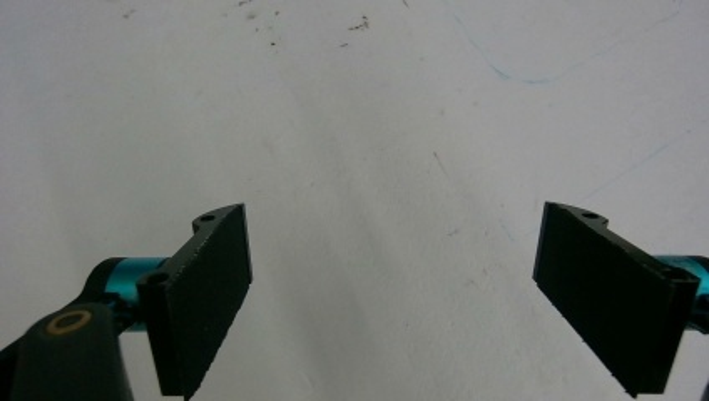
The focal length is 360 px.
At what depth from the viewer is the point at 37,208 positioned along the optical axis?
174 mm

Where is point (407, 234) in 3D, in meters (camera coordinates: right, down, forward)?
(0.029, 0.018, 0.193)

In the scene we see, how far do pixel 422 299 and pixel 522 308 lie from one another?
5.5 cm

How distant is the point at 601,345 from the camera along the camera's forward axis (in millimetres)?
78

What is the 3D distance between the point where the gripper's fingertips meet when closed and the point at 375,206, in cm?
8.2

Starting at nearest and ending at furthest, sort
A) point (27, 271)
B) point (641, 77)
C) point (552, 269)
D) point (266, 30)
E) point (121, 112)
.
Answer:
point (552, 269) < point (27, 271) < point (121, 112) < point (266, 30) < point (641, 77)

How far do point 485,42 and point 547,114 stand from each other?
0.059m

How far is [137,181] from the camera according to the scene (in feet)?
0.598

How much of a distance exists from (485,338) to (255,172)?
147 mm

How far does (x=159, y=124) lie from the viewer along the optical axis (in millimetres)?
190

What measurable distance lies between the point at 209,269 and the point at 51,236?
0.147 metres

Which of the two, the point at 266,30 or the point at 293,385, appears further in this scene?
the point at 266,30

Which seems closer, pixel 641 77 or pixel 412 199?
pixel 412 199

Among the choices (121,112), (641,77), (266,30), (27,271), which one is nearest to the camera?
(27,271)

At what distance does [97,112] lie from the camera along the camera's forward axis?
0.188 m

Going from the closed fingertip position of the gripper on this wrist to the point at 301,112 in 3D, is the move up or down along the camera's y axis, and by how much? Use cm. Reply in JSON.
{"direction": "up", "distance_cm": 5.7}

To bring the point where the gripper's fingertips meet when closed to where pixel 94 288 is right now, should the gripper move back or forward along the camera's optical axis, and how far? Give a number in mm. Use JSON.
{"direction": "back", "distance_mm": 40}

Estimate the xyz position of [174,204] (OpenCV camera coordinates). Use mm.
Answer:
(-90, 2, 182)

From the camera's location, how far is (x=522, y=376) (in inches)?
7.24

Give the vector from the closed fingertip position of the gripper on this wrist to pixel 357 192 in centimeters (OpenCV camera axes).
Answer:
(-0.7, -1.3, 8.2)

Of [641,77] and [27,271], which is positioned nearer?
[27,271]

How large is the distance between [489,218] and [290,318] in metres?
0.119

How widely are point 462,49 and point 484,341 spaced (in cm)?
17.1

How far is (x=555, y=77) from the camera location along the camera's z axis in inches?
8.94

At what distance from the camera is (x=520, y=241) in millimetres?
200

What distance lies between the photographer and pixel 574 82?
0.228 metres

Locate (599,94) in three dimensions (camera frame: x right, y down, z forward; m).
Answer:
(0.156, -0.068, 0.228)
